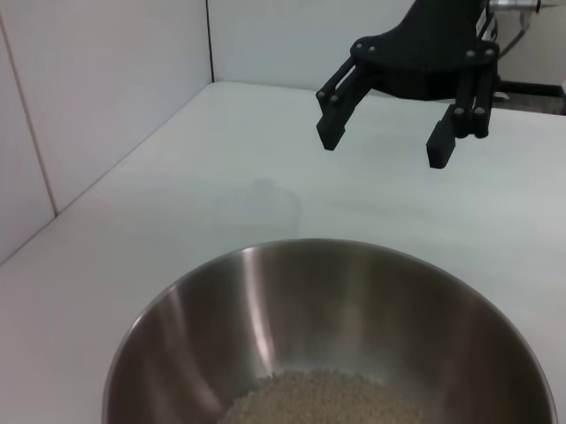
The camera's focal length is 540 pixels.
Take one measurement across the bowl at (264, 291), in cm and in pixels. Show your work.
True size ≈ 21.4 cm
Opposite edges: (128, 331), (517, 331)
Size in pixels = 517 − 128 = 389 px
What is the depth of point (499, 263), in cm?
48.0
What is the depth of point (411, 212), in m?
0.549
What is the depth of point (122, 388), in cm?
27.5
